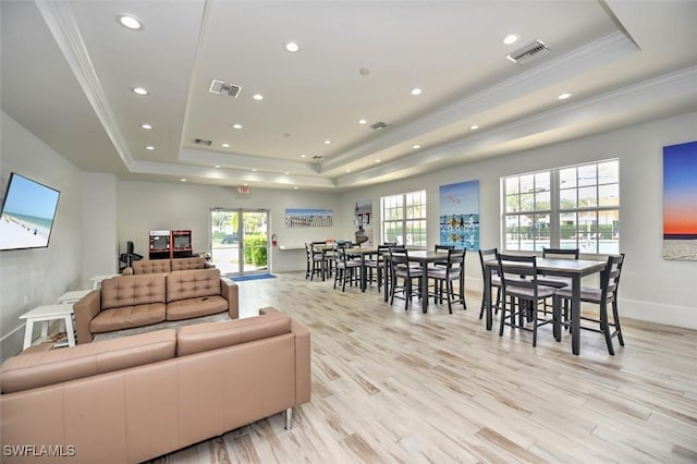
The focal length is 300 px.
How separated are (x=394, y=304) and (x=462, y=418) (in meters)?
3.27

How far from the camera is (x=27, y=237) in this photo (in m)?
3.40

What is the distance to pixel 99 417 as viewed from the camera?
150 centimetres

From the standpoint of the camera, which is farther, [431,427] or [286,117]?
[286,117]

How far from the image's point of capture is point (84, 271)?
651cm

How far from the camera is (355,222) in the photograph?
1043 cm

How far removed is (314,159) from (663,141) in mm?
6766

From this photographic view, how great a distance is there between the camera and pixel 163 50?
2.73 meters

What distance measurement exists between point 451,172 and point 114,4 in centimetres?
638

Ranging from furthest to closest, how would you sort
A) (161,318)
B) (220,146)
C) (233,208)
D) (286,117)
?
(233,208) → (220,146) → (286,117) → (161,318)

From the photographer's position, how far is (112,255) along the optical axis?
6773 millimetres

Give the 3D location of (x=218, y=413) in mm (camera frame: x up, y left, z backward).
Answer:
(-1104, 792, -1817)

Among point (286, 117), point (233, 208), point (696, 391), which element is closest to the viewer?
point (696, 391)

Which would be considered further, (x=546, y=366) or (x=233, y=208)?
(x=233, y=208)

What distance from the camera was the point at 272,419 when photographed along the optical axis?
2229mm

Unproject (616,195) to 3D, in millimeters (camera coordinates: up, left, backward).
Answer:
(571, -4201, -4672)

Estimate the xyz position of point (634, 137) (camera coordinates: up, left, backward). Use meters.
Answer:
(1.38, -4.18, -4.37)

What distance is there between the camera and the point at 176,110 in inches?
157

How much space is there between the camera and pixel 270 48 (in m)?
3.12

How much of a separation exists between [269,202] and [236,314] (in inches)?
245

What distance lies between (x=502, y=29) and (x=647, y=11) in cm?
104

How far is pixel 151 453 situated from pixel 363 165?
6.84 metres

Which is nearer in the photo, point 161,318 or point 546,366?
point 546,366
